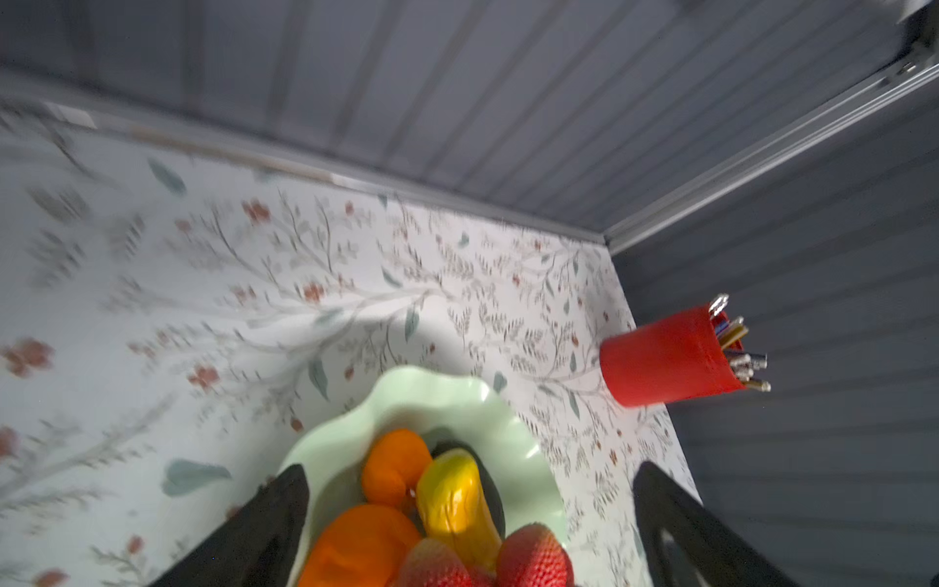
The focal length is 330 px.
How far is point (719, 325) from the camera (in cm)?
45.2
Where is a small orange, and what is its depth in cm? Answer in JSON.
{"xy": [399, 459], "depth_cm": 22.4}
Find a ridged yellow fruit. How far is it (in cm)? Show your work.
Pixel: (451, 500)
Edge pixels: (424, 525), (487, 505)
Span in the image = √((487 − 424)² + (525 − 505)²) = 66 px
Physical span ≈ 4.0 cm
Distance from the camera = focal length × physical span / span in the image = 330 × 4.0 / 66 = 20.0 cm
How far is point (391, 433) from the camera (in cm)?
23.5
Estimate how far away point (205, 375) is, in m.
0.211
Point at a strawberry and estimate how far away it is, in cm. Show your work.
Pixel: (533, 563)
Edge pixels: (498, 555), (567, 555)
Span in the image = 567 − 498 = 69 px
Physical span ≈ 3.6 cm
Distance from the camera = focal length × physical span / span in the image = 330 × 3.6 / 69 = 17.2 cm
